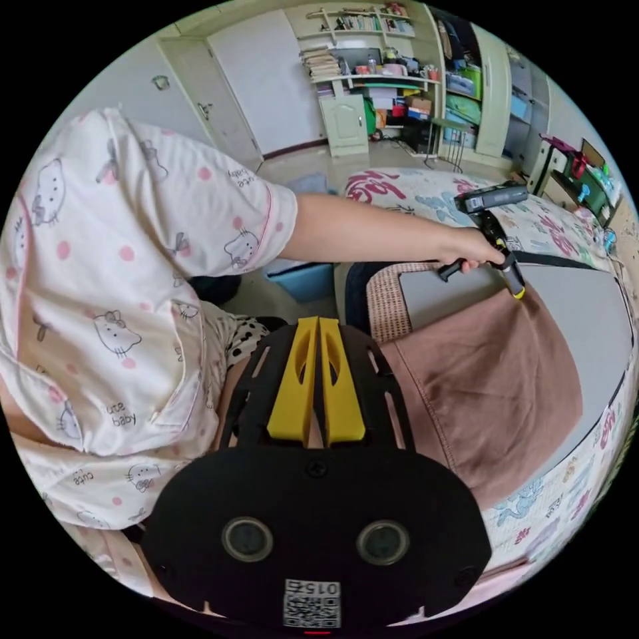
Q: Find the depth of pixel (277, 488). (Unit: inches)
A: It's about 1.5 inches away.
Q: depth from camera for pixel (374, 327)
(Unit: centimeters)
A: 36.3 centimeters from the camera.
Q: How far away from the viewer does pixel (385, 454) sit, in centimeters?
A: I'd say 4.7 centimeters.
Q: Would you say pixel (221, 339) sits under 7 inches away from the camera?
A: Nope
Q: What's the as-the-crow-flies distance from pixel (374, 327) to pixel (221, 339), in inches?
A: 12.2 inches or so.
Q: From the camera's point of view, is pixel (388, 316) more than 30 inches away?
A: Nope
